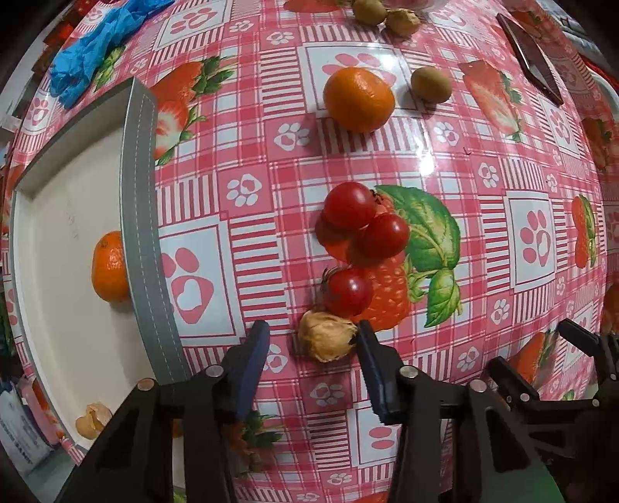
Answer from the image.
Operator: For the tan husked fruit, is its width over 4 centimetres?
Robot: no
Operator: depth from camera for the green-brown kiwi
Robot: 9.9 centimetres or so.
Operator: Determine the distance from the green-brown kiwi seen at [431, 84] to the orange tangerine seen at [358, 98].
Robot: That's roughly 5.9 centimetres.
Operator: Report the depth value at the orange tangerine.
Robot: It's about 8.9 centimetres away.
